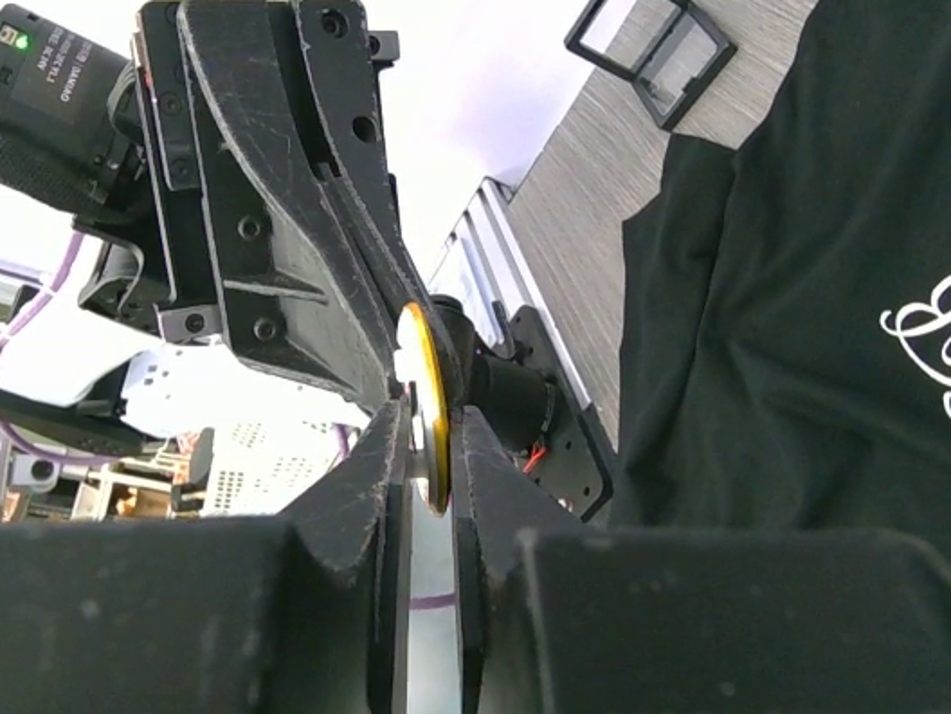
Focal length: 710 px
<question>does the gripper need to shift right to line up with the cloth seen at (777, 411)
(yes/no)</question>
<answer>Yes.</answer>
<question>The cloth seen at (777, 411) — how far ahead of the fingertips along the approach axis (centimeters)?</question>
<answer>Approx. 10.7 cm.</answer>
